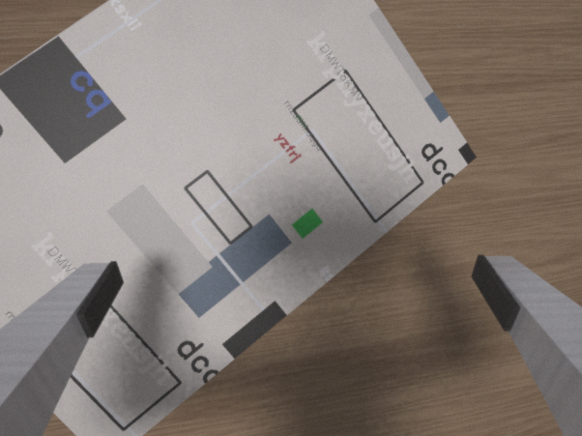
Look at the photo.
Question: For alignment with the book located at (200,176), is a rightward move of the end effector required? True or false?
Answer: false

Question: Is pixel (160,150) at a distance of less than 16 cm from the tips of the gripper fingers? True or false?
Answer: true

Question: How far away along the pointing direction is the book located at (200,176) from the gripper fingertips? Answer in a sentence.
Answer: The book located at (200,176) lies ahead of the gripper tips, along the gripper axis, by 4.5 cm.

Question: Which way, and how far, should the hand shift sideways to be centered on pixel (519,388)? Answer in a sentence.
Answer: The horizontal offset in the image from the tool tip to pixel (519,388) is 12.1 cm right.

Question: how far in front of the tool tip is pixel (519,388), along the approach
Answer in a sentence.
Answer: The forward distance from the fingertips along the gripper's pointing direction to pixel (519,388) is 3.9 cm.

